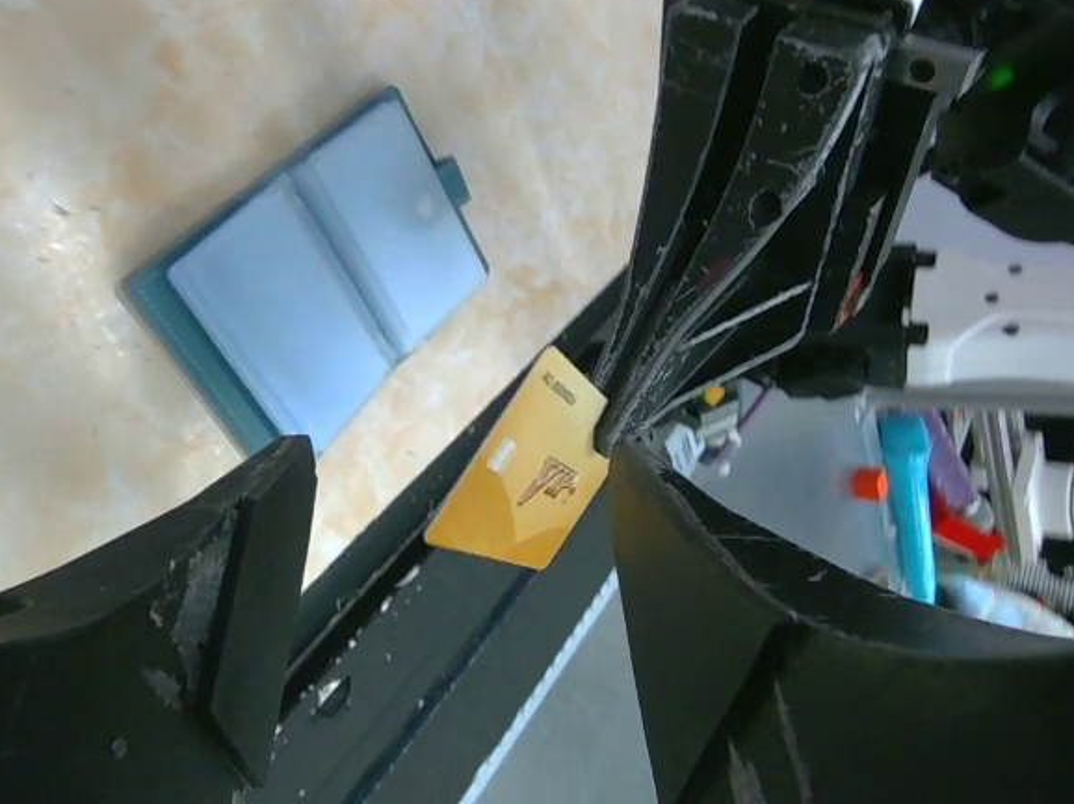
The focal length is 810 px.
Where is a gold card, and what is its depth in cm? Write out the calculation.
Pixel: (532, 478)
Endpoints: (482, 556), (592, 386)
Apparent size = √((592 − 482)² + (556 − 386)²) = 202 px
Real size ≈ 5.4 cm
Distance = focal length × real size / apparent size = 810 × 5.4 / 202 = 21.7 cm
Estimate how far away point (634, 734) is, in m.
0.515
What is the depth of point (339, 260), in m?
0.335
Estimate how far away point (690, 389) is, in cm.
24.3
